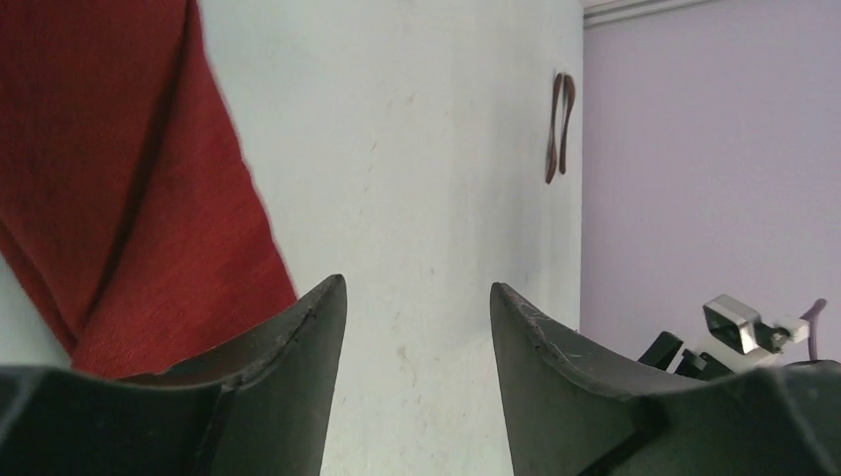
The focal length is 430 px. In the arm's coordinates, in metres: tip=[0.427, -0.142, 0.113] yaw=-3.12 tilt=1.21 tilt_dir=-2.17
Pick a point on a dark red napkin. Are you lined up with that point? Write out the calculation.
Dark red napkin: pixel (138, 248)
Spot straight below the gripper: (267, 278)
Offset right in the picture ≈ -0.053 m
Offset up in the picture ≈ 0.015 m
Picture right, in the arm's axes = (cos(yaw), sin(yaw)) = (cos(-3.12), sin(-3.12)) = (-1.000, -0.022)
Picture up, in the arm's axes = (-sin(yaw), cos(yaw)) = (0.022, -1.000)
Move = offset right · picture right + offset up · picture up = -0.053 · (-1.000, -0.022) + 0.015 · (0.022, -1.000) = (0.053, -0.014) m
Goal = tip + move = (0.427, -0.142) + (0.053, -0.014) = (0.480, -0.156) m
Length of the move = √(0.053² + (-0.014)²) = 0.055 m
Lined up (within 0.02 m)? 0.055 ≥ 0.02, so no
